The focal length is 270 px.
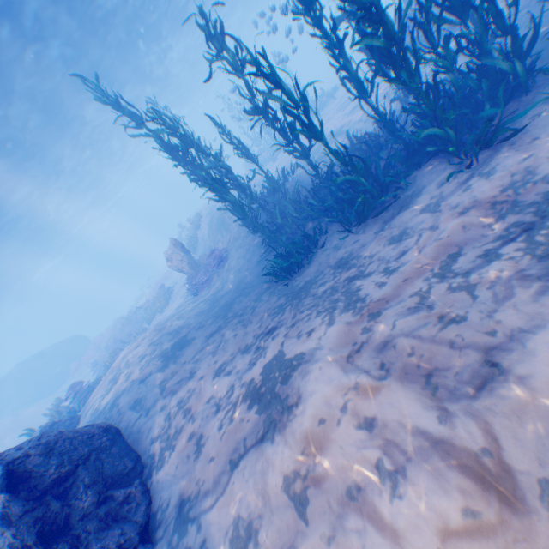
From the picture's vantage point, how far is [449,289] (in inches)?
141

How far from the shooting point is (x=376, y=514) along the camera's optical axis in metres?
2.48

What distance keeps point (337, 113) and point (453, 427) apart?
20.1 metres

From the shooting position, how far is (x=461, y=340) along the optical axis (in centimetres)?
286

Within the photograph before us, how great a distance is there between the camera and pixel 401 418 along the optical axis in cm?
269

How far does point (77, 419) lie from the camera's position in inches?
385

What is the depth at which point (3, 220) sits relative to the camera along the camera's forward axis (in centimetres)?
2131

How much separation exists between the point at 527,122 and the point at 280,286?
6236 mm

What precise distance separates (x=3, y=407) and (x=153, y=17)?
129 ft

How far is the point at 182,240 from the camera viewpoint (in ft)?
102

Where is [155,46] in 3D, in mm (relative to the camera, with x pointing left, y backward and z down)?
(9468, -21875, -18149)

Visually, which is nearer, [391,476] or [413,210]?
[391,476]

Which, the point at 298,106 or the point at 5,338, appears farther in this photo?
the point at 5,338

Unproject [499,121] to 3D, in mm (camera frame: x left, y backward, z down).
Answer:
(-4710, -5742, -3203)

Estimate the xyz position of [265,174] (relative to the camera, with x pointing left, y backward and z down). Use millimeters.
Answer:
(342, -10414, -3791)

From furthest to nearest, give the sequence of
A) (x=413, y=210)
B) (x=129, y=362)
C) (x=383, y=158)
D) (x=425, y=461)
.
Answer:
(x=129, y=362) > (x=383, y=158) > (x=413, y=210) > (x=425, y=461)

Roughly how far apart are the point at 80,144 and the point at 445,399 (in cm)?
2966

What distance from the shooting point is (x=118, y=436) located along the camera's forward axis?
626 cm

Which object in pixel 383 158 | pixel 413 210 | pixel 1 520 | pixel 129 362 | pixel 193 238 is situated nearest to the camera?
pixel 1 520

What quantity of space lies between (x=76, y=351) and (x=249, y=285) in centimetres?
3331

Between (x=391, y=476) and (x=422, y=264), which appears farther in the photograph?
(x=422, y=264)

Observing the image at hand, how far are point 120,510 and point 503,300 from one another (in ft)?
20.9

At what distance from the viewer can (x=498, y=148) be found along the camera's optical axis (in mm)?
5270
